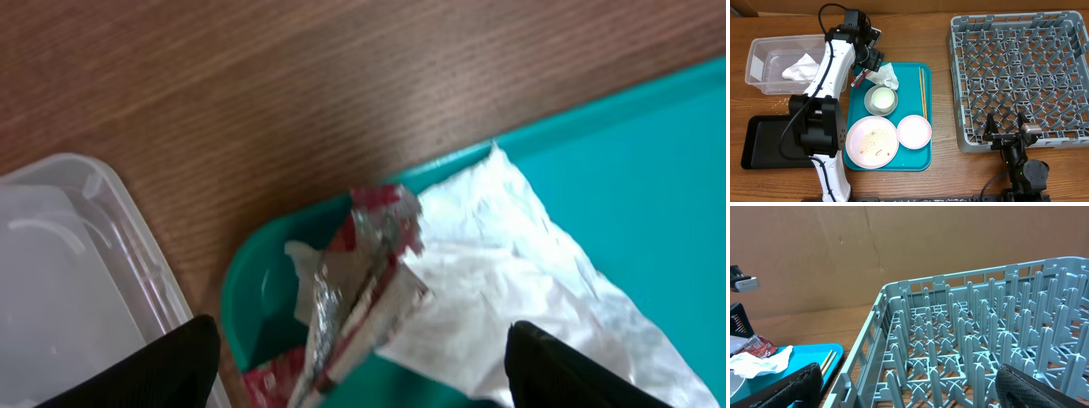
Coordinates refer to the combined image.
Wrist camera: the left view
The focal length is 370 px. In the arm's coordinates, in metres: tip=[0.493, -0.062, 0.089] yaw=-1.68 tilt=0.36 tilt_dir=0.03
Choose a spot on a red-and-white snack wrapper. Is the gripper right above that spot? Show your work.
Red-and-white snack wrapper: at (363, 282)
Going straight down, the gripper lands at: (365, 304)
Error right in the picture ≈ -0.002 m
Error up in the picture ≈ 0.005 m
Picture right, in the arm's axes = (cos(yaw), sin(yaw)) = (cos(-1.68), sin(-1.68)) = (-0.109, -0.994)
Picture up, in the arm's axes = (-sin(yaw), cos(yaw)) = (0.994, -0.109)
Move = error right · picture right + error up · picture up = -0.002 · (-0.109, -0.994) + 0.005 · (0.994, -0.109) = (0.005, 0.001) m
New position = tip + move = (0.493, -0.062) + (0.005, 0.001) = (0.498, -0.061) m
Length of the move = √(0.005² + 0.001²) = 0.005 m
Lined up (within 0.02 m)? 0.005 < 0.02, so yes
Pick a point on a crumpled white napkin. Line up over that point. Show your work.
Crumpled white napkin: at (511, 282)
Going straight down, the gripper lands at: (365, 304)
Error right in the picture ≈ 0.063 m
Error up in the picture ≈ -0.007 m, ignoring height (the point only appears above the landing spot because of the viewpoint)
Picture right, in the arm's axes = (cos(yaw), sin(yaw)) = (cos(-1.68), sin(-1.68)) = (-0.109, -0.994)
Picture up, in the arm's axes = (-sin(yaw), cos(yaw)) = (0.994, -0.109)
Move = error right · picture right + error up · picture up = 0.063 · (-0.109, -0.994) + (-0.007) · (0.994, -0.109) = (-0.014, -0.062) m
New position = tip + move = (0.493, -0.062) + (-0.014, -0.062) = (0.479, -0.124) m
Length of the move = √((-0.014)² + (-0.062)²) = 0.064 m
Lined up already (within 0.02 m)? 0.064 ≥ 0.02, so no
